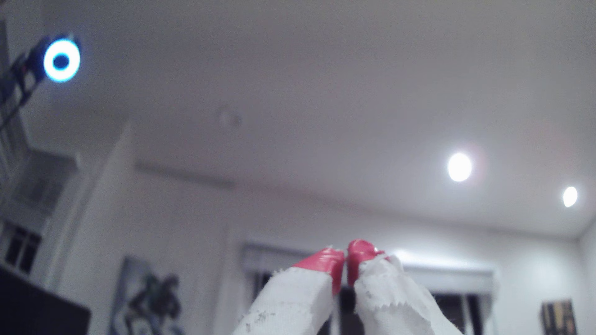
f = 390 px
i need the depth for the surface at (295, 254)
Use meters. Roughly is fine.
2.10 meters, roughly.
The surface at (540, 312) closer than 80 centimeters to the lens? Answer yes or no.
No
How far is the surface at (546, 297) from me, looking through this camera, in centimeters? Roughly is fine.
It's about 201 centimeters away.
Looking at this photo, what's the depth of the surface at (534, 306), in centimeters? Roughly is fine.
That's 197 centimeters.
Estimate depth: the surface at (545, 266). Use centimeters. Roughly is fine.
I'd say 215 centimeters.
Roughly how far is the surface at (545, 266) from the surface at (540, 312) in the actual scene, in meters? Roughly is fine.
0.36 meters
